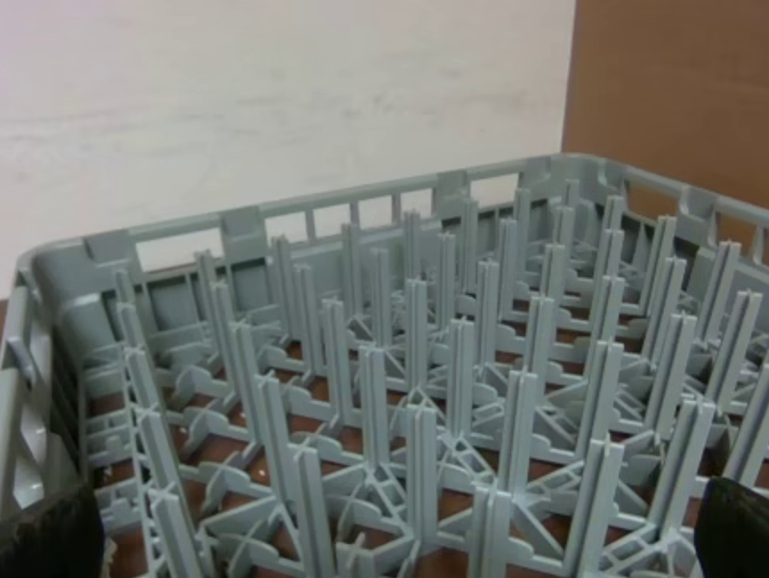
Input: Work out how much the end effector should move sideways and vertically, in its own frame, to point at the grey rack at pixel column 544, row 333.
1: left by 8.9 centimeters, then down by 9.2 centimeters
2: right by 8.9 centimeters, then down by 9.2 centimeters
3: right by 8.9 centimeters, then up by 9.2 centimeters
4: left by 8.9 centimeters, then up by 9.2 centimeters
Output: 2: right by 8.9 centimeters, then down by 9.2 centimeters
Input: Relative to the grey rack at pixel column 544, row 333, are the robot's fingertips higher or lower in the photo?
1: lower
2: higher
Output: 1: lower
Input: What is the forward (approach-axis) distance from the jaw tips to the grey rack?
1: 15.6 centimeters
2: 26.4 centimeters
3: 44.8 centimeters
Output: 2: 26.4 centimeters
